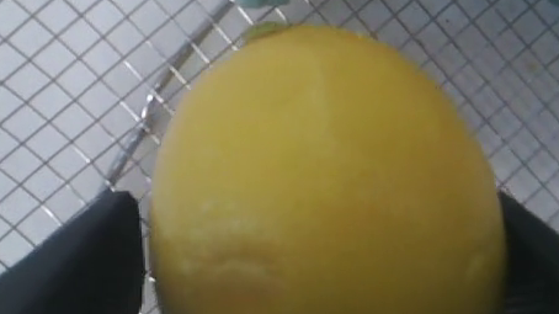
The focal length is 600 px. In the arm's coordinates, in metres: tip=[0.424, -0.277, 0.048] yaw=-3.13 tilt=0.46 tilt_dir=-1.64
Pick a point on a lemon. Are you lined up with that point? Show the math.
Lemon: at (324, 212)
Spot straight below the gripper: (305, 234)
Error right in the image ≈ 0.001 m
Error up in the image ≈ 0.008 m
Image right, in the arm's axes = (cos(yaw), sin(yaw)) = (cos(-3.13), sin(-3.13)) = (-1.000, -0.012)
Image up, in the arm's axes = (-sin(yaw), cos(yaw)) = (0.012, -1.000)
Move = error right × image right + error up × image up = 0.001 × (-1.000, -0.012) + 0.008 × (0.012, -1.000) = (-0.001, -0.008) m
Goal = tip + move = (0.424, -0.277) + (-0.001, -0.008) = (0.423, -0.285) m
Distance to move = √((-0.001)² + (-0.008)²) = 0.008 m
Lined up (within 0.02 m)? 0.008 < 0.02, so yes
